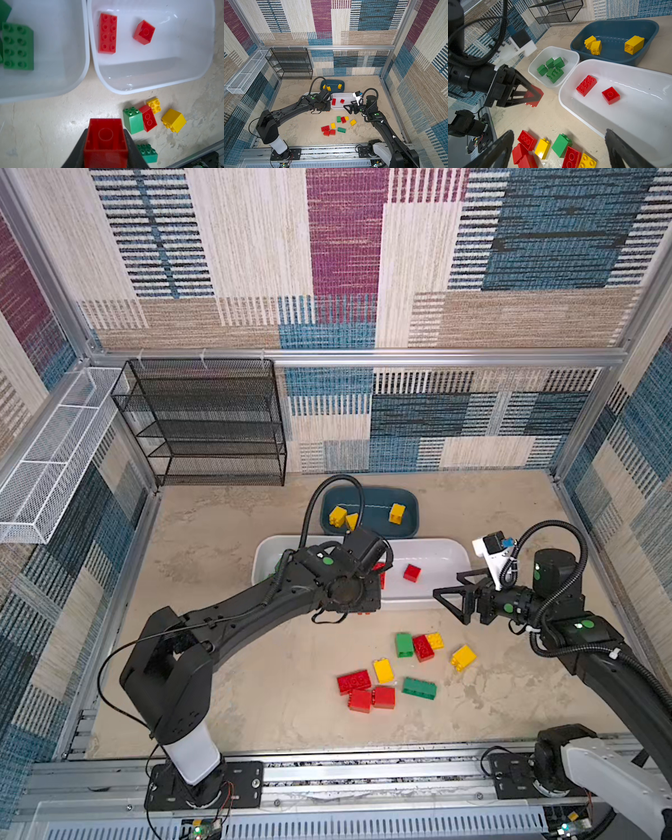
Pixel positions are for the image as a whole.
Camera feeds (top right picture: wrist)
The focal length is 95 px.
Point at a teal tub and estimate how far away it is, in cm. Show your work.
Location: (616, 24)
Endpoints: (576, 36), (650, 44)
Apparent span = sqrt((650 - 576)^2 + (44 - 36)^2) = 74 px
Actual span: about 24.9 cm
Depth = focal length * actual span / apparent span = 95 * 24.9 / 74 = 32.0 cm
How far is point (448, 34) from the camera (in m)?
0.116
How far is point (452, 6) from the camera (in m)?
0.117
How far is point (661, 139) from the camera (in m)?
0.183
